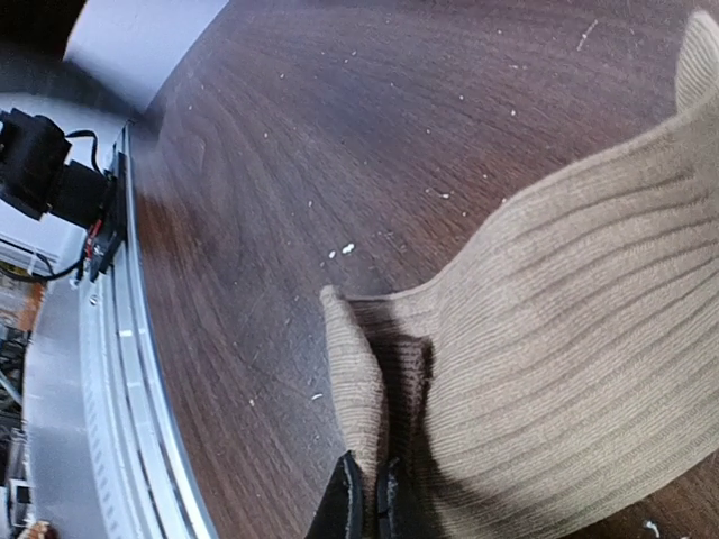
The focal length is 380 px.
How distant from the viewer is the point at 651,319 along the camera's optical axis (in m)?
0.060

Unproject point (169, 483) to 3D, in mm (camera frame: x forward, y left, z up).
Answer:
(152, 98, -108)

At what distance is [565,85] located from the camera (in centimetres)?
10.1

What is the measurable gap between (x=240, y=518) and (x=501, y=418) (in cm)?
11.2

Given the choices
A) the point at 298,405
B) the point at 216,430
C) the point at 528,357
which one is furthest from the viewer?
the point at 216,430

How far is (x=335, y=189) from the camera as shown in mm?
146

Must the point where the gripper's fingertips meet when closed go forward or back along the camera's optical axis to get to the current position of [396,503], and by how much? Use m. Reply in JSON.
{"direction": "back", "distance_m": 0.024}

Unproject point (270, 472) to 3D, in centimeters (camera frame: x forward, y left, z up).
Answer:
(12.0, 3.4, -7.3)

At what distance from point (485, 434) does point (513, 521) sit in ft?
0.073

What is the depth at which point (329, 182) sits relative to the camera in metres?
0.149

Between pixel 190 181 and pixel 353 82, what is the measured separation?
0.449 feet

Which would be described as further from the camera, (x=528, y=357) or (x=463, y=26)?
(x=463, y=26)

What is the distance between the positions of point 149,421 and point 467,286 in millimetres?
188

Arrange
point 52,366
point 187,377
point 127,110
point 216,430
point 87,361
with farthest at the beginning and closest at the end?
point 127,110 > point 52,366 > point 87,361 > point 187,377 > point 216,430

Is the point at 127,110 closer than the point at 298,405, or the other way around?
the point at 298,405

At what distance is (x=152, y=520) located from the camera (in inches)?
5.94

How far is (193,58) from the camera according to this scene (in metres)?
0.375

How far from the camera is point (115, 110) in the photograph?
0.469m

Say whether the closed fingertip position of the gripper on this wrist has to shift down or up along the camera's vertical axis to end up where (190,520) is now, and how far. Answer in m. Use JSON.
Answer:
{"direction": "down", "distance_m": 0.062}

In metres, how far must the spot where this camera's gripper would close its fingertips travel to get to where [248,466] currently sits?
0.061

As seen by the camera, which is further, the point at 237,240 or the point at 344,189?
the point at 237,240

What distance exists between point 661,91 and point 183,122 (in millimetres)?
336

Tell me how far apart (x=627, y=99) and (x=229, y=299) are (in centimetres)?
17.2

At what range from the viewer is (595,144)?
9.1 cm

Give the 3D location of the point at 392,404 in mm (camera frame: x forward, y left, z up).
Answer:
(90, -7, -34)

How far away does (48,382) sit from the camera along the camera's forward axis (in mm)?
364

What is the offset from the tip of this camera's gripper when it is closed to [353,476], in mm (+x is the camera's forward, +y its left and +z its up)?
(-14, 4, 7)
